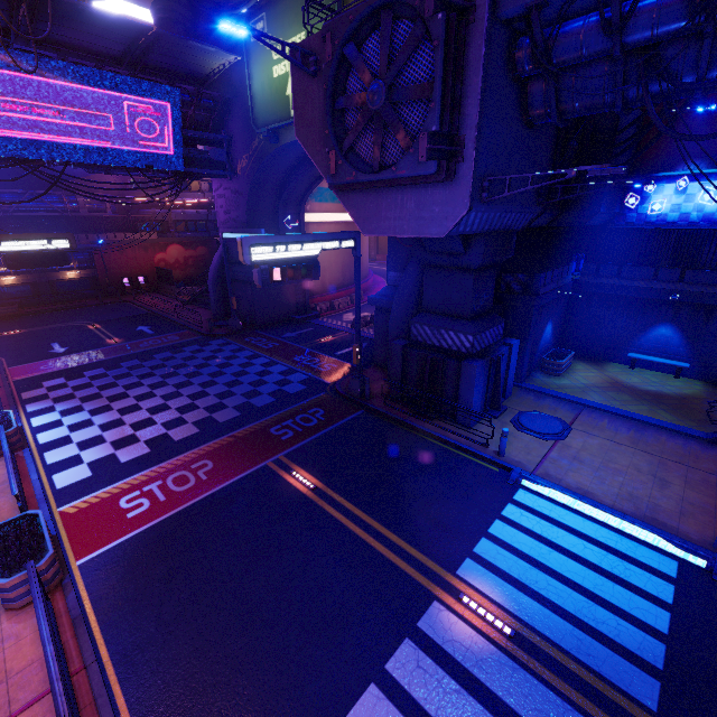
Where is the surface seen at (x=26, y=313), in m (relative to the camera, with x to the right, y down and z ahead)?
(-30.81, -4.21, 33.25)

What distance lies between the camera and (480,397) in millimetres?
13906

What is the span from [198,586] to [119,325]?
91.3 feet

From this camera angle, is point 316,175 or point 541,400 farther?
point 316,175

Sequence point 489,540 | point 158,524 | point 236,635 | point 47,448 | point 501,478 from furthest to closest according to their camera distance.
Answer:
point 47,448 → point 501,478 → point 158,524 → point 489,540 → point 236,635

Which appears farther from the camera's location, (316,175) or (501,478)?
(316,175)

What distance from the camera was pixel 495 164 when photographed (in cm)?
1010

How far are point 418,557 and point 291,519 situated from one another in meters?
3.60

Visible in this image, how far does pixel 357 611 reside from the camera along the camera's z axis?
7.72 m

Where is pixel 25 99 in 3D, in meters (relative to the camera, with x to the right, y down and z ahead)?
(-15.54, -12.09, 16.72)

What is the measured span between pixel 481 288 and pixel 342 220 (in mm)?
24909

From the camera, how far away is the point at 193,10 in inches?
867

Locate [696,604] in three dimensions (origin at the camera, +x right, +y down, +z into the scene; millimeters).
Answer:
(7317, 5327, 7766)

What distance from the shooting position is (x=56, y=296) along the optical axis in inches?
1469

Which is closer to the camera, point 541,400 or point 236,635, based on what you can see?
point 236,635

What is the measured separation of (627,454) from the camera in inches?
488

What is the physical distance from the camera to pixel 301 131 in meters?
13.0

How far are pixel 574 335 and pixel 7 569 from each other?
81.4 ft

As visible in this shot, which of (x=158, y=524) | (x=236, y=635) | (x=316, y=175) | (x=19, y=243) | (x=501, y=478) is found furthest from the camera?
(x=316, y=175)

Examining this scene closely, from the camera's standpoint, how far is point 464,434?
13.7 meters

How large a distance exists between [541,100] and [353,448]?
40.1ft

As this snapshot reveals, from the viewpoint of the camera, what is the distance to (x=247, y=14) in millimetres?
19359

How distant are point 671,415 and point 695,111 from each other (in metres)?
18.2
